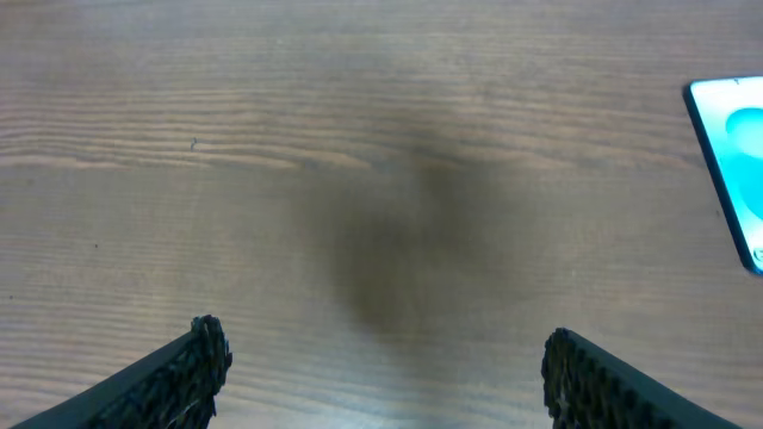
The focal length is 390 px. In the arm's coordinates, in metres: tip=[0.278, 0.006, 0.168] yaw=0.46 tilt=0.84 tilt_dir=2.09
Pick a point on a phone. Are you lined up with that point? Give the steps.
Phone: pixel (724, 100)
Going straight down, the gripper lands at: (401, 364)
Offset right in the picture ≈ 0.255 m
Offset up in the picture ≈ 0.192 m
Picture right, in the arm's axes = (cos(yaw), sin(yaw)) = (cos(0.46), sin(0.46)) = (0.896, 0.444)
Picture up, in the arm's axes = (-sin(yaw), cos(yaw)) = (-0.444, 0.896)
Move = offset right * picture right + offset up * picture up = 0.255 * (0.896, 0.444) + 0.192 * (-0.444, 0.896) = (0.143, 0.285) m
New position = tip + move = (0.278, 0.006) + (0.143, 0.285) = (0.421, 0.291) m
Length of the move = sqrt(0.143^2 + 0.285^2) = 0.319 m
Lined up (within 0.02 m)? 0.319 >= 0.02, so no
